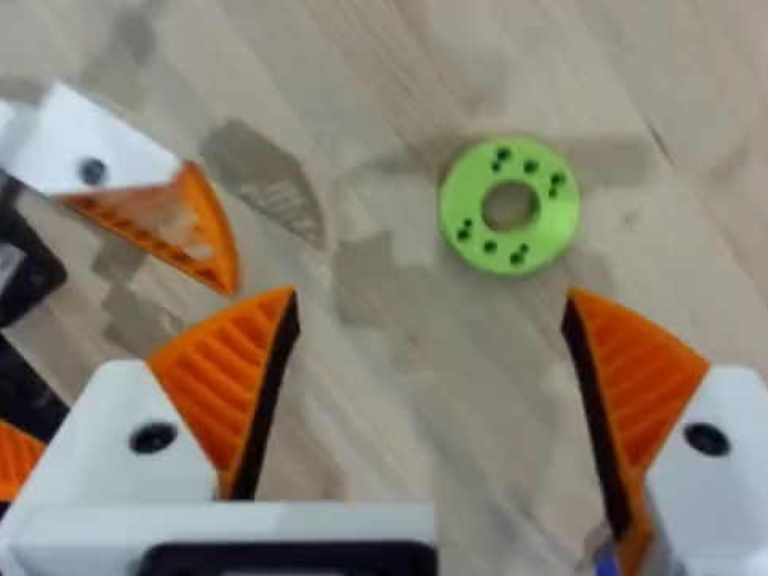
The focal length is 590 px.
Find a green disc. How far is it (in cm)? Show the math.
Location: (516, 160)
Edges: (440, 205), (578, 205)
Span in the image = 578 − 440 = 138 px
True span ≈ 8.7 cm
Depth = focal length × true span / span in the image = 590 × 8.7 / 138 = 37.2 cm
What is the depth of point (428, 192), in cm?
39.2
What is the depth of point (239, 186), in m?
0.395
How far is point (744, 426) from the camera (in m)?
0.121
